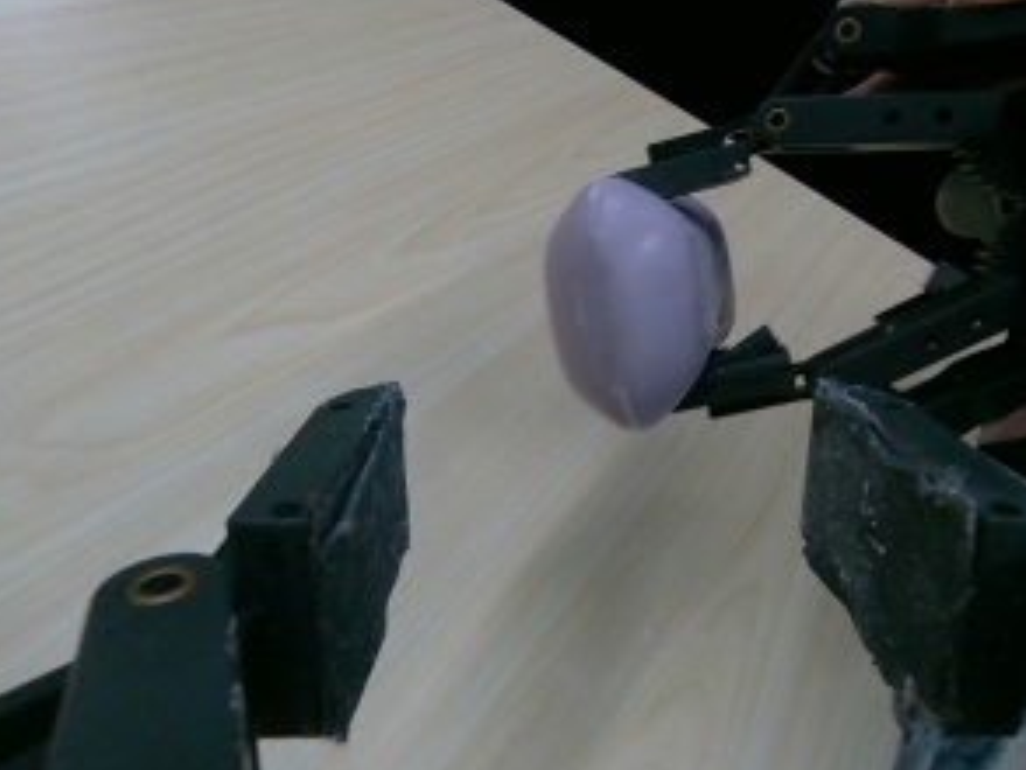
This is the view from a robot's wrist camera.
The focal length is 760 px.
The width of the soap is 4.3 cm.
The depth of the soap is 15.7 cm.
